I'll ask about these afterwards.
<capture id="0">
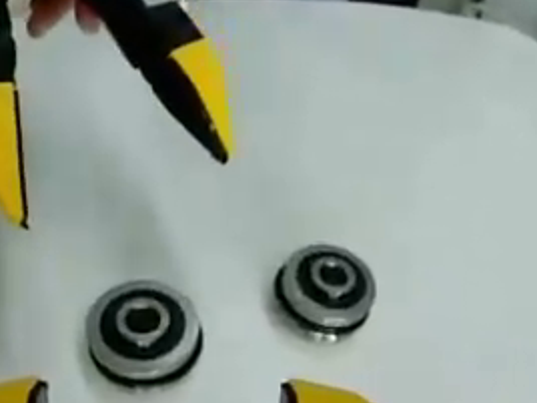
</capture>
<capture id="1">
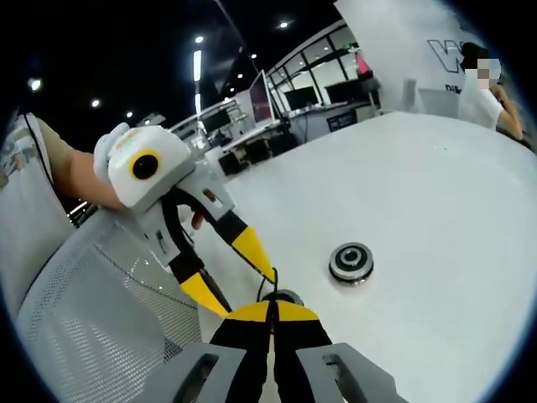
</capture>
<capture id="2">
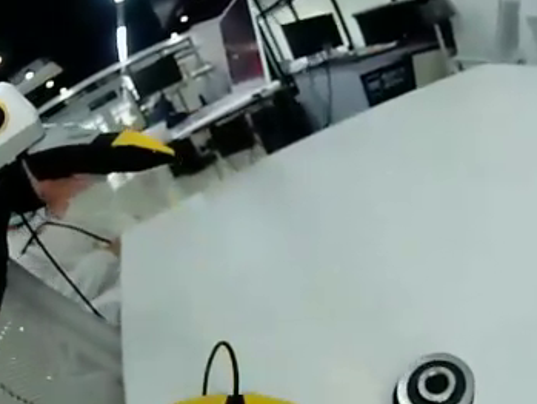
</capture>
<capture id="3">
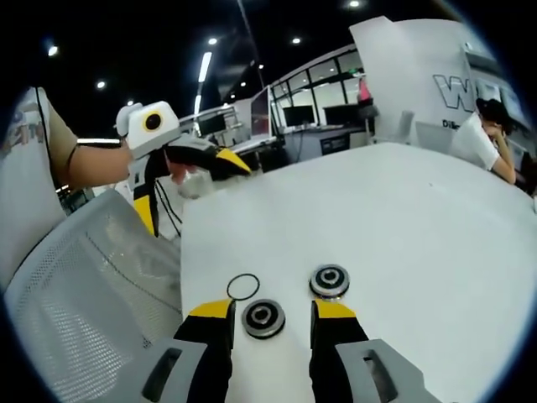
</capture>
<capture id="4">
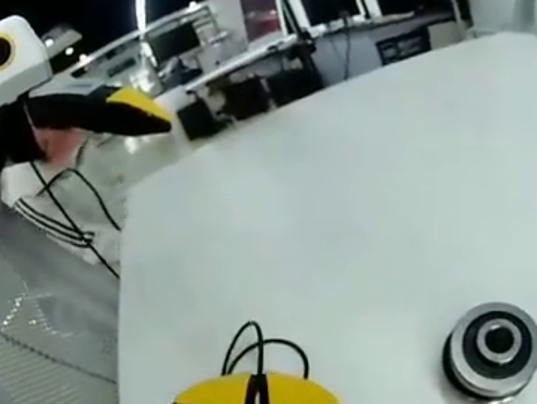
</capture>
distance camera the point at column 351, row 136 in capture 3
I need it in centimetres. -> 191.6 centimetres
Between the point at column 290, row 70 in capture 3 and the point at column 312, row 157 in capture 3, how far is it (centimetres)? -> 285.4 centimetres
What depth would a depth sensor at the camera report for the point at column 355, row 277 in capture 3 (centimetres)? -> 18.5 centimetres
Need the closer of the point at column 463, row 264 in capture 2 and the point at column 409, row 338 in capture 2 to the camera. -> The point at column 409, row 338 in capture 2
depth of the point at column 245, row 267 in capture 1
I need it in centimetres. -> 22.1 centimetres
